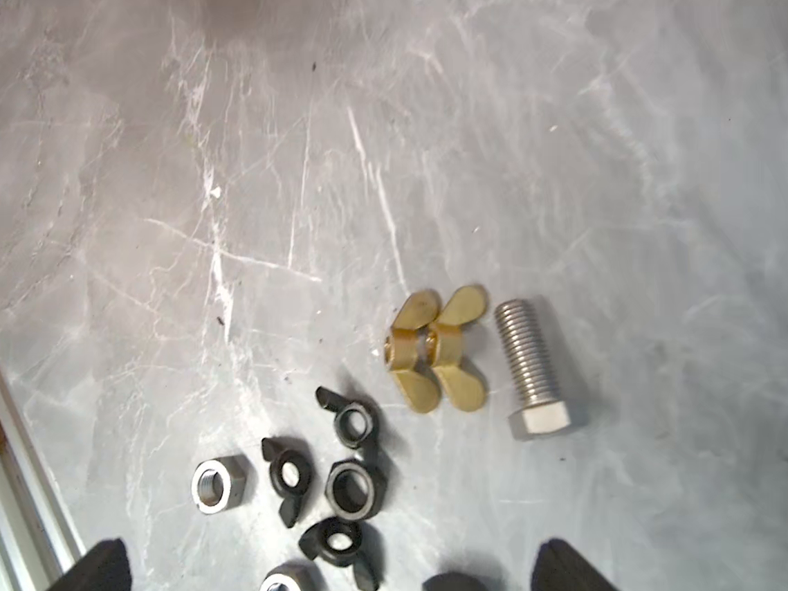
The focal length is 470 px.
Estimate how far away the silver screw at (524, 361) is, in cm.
16.8
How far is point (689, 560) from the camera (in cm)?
16.0
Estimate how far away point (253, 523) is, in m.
0.232
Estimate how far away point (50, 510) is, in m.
0.306
